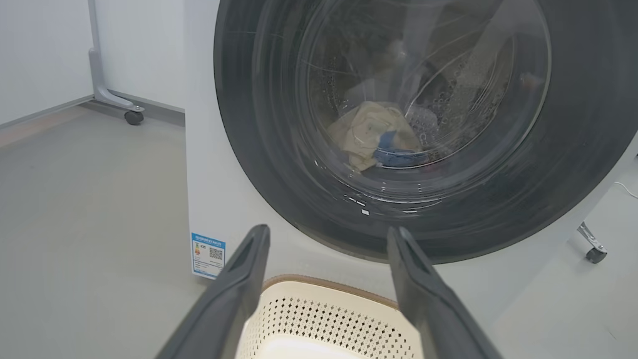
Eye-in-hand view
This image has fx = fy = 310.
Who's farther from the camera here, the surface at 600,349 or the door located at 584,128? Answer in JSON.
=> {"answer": "surface at 600,349"}
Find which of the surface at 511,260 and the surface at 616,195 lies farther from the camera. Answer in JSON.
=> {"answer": "surface at 616,195"}
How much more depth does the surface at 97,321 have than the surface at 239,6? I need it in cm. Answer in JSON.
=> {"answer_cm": 18.1}
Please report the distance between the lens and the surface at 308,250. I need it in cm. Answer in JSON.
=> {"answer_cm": 51.4}
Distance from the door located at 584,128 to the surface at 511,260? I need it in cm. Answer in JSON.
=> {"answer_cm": 22.4}
